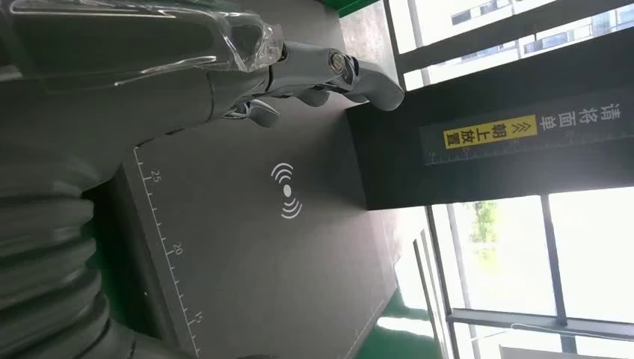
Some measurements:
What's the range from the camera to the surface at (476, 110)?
Around 364 millimetres.
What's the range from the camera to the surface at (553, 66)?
Around 318 millimetres.
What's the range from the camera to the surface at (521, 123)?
Around 343 millimetres.
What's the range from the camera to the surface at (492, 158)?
Around 367 millimetres.
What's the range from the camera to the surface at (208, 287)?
Around 227 millimetres.
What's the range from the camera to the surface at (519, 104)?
Around 340 millimetres.
